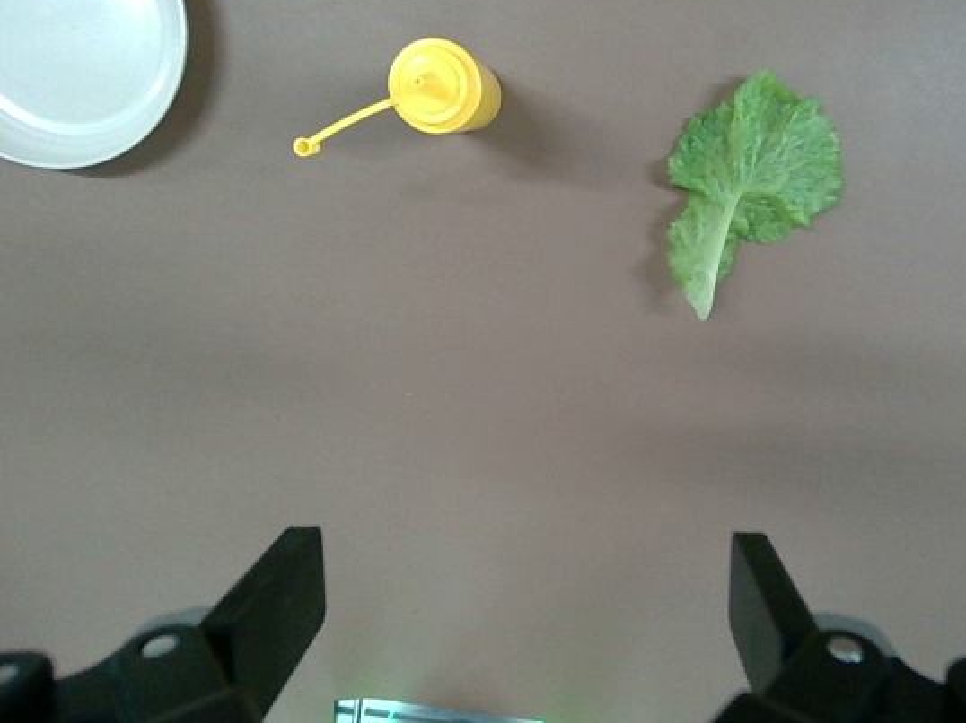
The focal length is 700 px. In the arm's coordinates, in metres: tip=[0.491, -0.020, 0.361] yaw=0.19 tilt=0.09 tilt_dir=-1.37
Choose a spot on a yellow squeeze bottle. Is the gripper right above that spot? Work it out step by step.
Yellow squeeze bottle: pixel (442, 88)
Going straight down, the gripper lands at: (559, 276)
Offset right in the picture ≈ -0.054 m
Offset up in the picture ≈ 0.123 m
Picture right, in the arm's axes = (cos(yaw), sin(yaw)) = (cos(0.19), sin(0.19)) = (0.982, 0.189)
Picture up, in the arm's axes = (-sin(yaw), cos(yaw)) = (-0.189, 0.982)
Move = offset right × picture right + offset up × picture up = -0.054 × (0.982, 0.189) + 0.123 × (-0.189, 0.982) = (-0.076, 0.111) m
New position = tip + move = (0.491, -0.020) + (-0.076, 0.111) = (0.415, 0.091) m
Length of the move = √((-0.076)² + 0.111²) = 0.135 m
Lined up (within 0.02 m)? 0.135 ≥ 0.02, so no
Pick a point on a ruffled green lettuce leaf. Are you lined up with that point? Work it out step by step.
Ruffled green lettuce leaf: pixel (751, 183)
Going straight down, the gripper lands at: (559, 276)
Offset right in the picture ≈ 0.136 m
Offset up in the picture ≈ 0.068 m
Picture right, in the arm's axes = (cos(yaw), sin(yaw)) = (cos(0.19), sin(0.19)) = (0.982, 0.189)
Picture up, in the arm's axes = (-sin(yaw), cos(yaw)) = (-0.189, 0.982)
Move = offset right × picture right + offset up × picture up = 0.136 × (0.982, 0.189) + 0.068 × (-0.189, 0.982) = (0.121, 0.092) m
New position = tip + move = (0.491, -0.020) + (0.121, 0.092) = (0.612, 0.072) m
Length of the move = √(0.121² + 0.092²) = 0.152 m
Lined up (within 0.02 m)? 0.152 ≥ 0.02, so no
